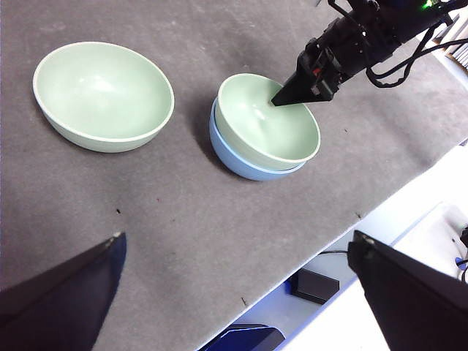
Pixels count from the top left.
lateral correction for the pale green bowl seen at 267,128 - Right.
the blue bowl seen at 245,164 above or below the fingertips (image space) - Above.
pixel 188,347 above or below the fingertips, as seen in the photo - Below.
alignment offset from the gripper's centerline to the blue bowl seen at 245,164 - 1 cm right / 5 cm down.
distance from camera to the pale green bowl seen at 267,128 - 47 cm.
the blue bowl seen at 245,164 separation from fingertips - 24 cm.
